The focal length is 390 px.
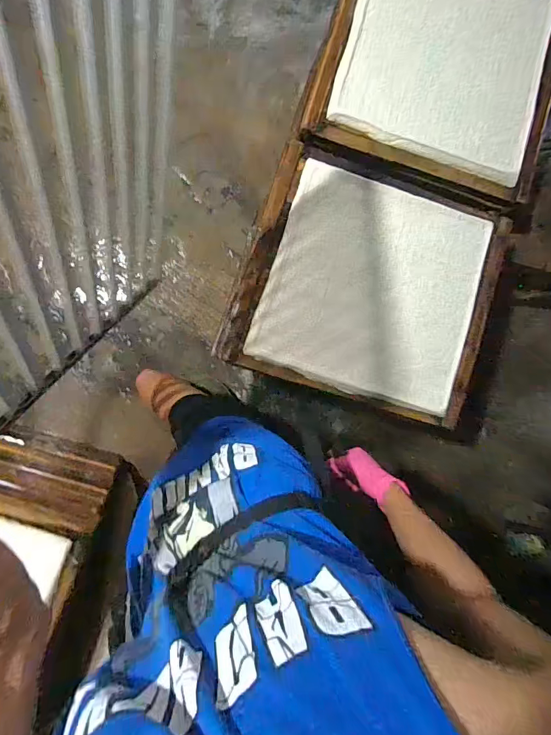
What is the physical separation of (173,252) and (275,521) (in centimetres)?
112.4

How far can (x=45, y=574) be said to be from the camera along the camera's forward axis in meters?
0.825

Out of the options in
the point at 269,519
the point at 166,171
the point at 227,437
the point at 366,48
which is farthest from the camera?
the point at 166,171

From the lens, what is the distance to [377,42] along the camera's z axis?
0.834 metres

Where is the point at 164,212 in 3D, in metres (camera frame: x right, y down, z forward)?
(-0.387, -0.541, 1.288)

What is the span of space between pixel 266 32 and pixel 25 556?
1881 millimetres

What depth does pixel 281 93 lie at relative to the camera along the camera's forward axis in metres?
1.312

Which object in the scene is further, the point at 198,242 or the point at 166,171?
the point at 198,242

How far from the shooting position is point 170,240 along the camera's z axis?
132.9 centimetres

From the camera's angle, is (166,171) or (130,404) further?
(130,404)

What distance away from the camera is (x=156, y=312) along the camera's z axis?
4.408 feet

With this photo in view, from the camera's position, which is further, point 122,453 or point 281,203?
point 122,453

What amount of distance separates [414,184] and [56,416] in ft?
4.300

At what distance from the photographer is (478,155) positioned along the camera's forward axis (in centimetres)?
88.2

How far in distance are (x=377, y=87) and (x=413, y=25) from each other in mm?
185

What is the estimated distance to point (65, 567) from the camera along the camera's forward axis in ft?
2.834

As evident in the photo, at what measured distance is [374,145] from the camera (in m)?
0.861

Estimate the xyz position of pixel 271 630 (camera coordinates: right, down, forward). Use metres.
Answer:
(-0.004, 0.165, 0.278)

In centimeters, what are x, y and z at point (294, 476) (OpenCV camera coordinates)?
(2.4, 13.6, 53.8)

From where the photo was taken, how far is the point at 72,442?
133.1 cm

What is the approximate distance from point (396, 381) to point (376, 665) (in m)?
0.705

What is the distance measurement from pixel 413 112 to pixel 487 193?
25.3 centimetres

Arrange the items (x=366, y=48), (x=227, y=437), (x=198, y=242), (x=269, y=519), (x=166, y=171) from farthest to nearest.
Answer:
(x=198, y=242) > (x=166, y=171) > (x=366, y=48) > (x=227, y=437) > (x=269, y=519)
